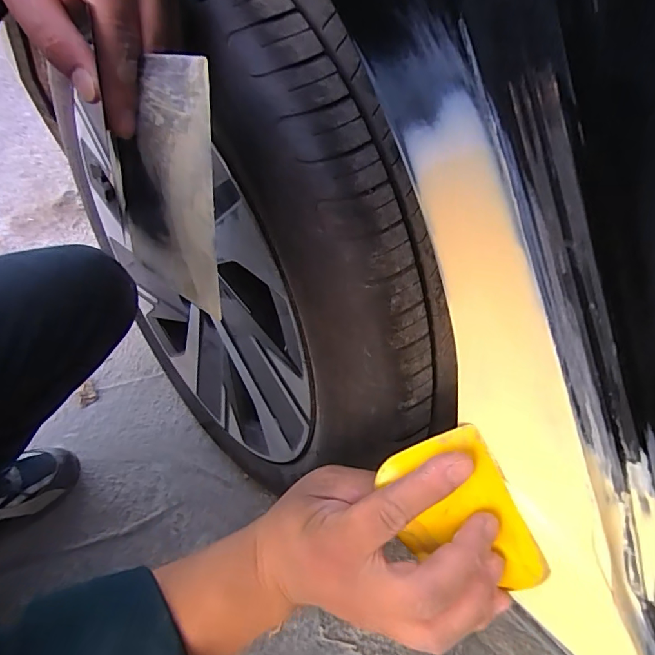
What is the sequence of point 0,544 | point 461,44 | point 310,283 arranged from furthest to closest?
point 0,544 > point 310,283 > point 461,44

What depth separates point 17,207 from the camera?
4.453 feet

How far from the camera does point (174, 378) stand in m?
0.77

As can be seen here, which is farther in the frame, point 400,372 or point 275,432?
point 275,432

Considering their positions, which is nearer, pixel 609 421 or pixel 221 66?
pixel 609 421

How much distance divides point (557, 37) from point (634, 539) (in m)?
0.22

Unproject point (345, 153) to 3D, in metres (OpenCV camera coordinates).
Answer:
(0.011, -0.106, 0.278)

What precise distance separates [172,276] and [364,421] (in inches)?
6.87

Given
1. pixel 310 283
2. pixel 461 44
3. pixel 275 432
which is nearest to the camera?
pixel 461 44

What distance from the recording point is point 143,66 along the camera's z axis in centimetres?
24.7

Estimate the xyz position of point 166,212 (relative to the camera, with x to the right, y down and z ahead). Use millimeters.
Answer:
(-99, -70, 280)

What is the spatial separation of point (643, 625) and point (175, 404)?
2.400 ft

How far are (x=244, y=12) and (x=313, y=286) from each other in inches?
6.78

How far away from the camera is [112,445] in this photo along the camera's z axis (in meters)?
0.76

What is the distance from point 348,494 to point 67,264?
1.566ft

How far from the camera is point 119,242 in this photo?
695mm

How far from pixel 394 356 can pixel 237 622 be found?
193mm

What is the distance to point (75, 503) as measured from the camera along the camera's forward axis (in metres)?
0.69

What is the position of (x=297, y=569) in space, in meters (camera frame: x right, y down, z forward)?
(-0.017, 0.137, 0.258)

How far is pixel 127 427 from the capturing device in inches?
30.94

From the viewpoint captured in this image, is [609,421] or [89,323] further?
[89,323]

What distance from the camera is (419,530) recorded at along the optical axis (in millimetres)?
257

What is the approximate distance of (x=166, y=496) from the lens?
27.61 inches
